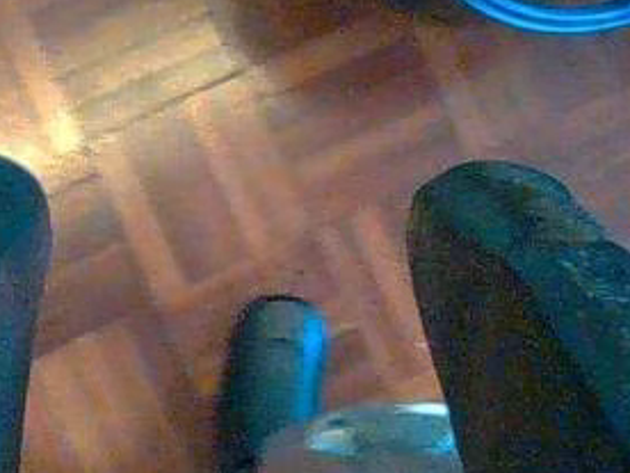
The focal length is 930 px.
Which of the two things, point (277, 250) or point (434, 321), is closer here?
point (434, 321)

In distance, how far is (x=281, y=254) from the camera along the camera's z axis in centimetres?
65.9

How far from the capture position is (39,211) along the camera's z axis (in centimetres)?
9.5

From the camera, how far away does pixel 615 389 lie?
69mm

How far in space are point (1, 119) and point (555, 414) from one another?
1.997ft

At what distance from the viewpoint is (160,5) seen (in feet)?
2.110

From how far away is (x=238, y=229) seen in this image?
0.654 metres

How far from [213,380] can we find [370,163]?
18.9 cm

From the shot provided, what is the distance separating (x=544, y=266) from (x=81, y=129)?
0.592 m

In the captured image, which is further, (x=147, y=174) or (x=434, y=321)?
(x=147, y=174)

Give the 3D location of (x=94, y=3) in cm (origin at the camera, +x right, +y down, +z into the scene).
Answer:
(-15.7, -16.6, 63.4)

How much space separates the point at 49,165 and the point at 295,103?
18.1cm

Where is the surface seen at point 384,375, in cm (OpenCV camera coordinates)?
(4.6, 9.8, 67.6)

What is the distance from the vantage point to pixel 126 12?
639 mm

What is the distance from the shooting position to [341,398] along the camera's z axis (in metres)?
0.674

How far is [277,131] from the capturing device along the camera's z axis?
0.658 m

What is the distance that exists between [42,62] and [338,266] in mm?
257

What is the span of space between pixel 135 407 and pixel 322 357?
137mm

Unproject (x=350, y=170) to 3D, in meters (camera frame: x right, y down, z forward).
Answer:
(0.023, -0.047, 0.664)

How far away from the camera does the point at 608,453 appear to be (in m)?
0.068
